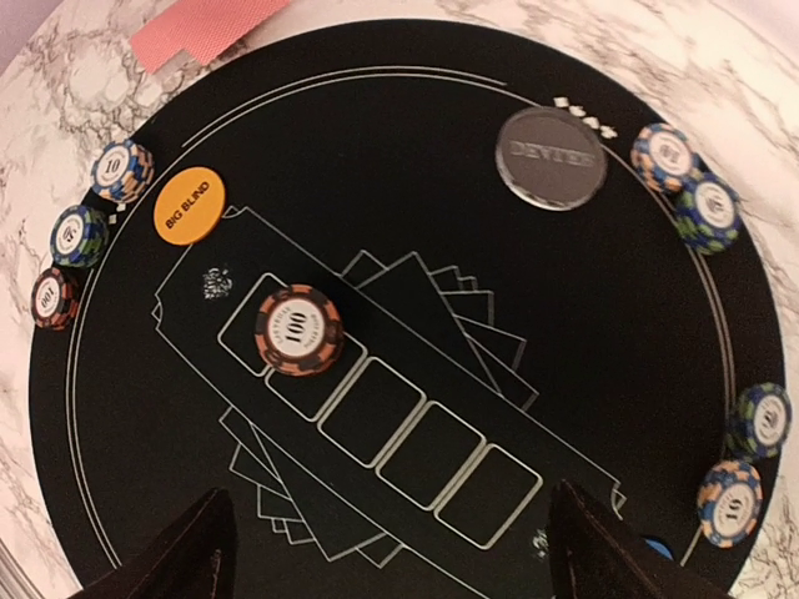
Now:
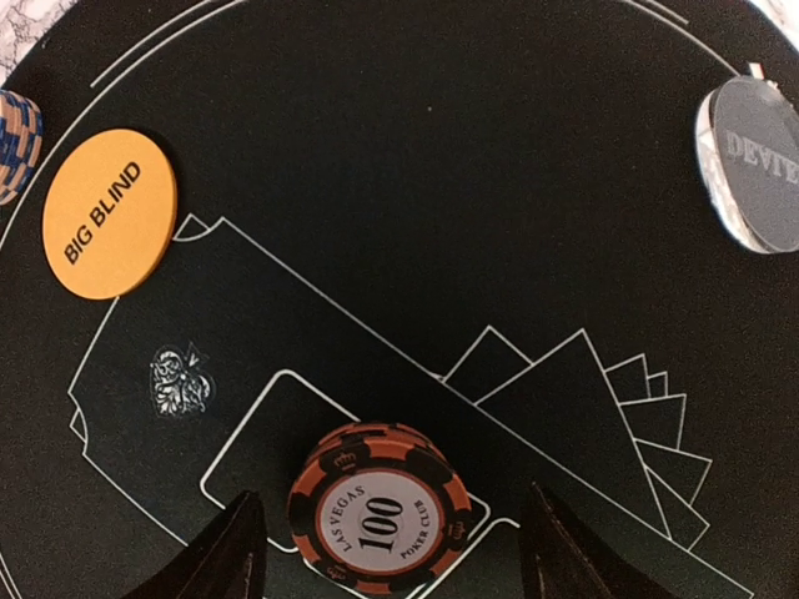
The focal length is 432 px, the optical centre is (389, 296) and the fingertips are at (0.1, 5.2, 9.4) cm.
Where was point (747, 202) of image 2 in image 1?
[526, 179]
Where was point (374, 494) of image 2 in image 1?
[294, 310]
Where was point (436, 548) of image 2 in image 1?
[321, 342]
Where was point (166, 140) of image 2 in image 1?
[221, 172]
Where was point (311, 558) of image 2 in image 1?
[263, 349]
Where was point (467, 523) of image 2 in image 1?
[336, 328]
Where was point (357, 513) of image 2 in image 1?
[286, 321]
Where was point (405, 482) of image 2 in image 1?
[308, 304]
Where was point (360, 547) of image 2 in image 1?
[285, 340]
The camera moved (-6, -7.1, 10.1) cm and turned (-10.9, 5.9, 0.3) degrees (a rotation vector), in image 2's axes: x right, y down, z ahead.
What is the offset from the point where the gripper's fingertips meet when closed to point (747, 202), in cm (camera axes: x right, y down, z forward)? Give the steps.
Match in image 1: (526, 179)
Lens distortion: too large to triangulate
Estimated depth ≈ 9.8 cm
Right of the camera ≈ 11.0 cm
Down from the camera ≈ -2.9 cm
Offset = (right, down, depth) − fingertips = (11.0, -2.9, 9.8) − (0.1, 5.2, 9.4) = (10.9, -8.1, 0.4) cm
If I closed now, would that point be between the fingertips? no
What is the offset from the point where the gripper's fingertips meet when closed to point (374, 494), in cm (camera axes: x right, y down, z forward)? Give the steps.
Match in image 1: (294, 310)
Lens distortion: small
With the camera's turn undone = (294, 310) rotated by (10.9, -5.9, -0.3) degrees = (244, 227)
Disparity in y = 227 − 494 = -267 px
Pixels from centre = 227 − 296 = -69 px
Depth = (focal length × move down − pixels from centre × move ahead) / disparity = (432 × (-7.1) − (-69) × 10.1) / (-267) = (-3067.2 − (-696.9)) / (-267) = -2370.3 / (-267) = 8.9 cm
Right of the camera ≈ -0.3 cm
Down from the camera ≈ 4.4 cm
Offset = (right, down, depth) − fingertips = (-0.3, 4.4, 8.9) − (0.1, 5.2, 9.4) = (-0.4, -0.8, -0.5) cm
If I closed now, would that point be between the fingertips? yes
